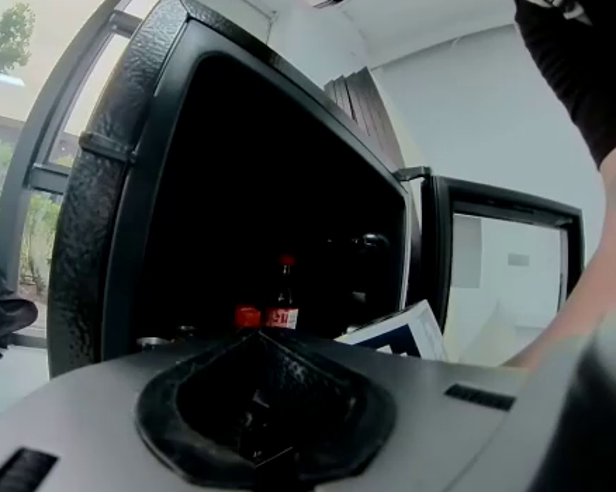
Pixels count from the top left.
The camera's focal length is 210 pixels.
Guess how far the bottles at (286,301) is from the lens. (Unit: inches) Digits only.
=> 12.9
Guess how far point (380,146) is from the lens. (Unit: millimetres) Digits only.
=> 704
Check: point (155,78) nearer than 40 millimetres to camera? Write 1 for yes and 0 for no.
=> 0
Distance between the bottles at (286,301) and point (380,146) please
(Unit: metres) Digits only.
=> 0.641
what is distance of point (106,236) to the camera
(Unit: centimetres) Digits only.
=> 5.7
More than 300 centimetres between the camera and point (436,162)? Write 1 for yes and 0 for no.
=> 0
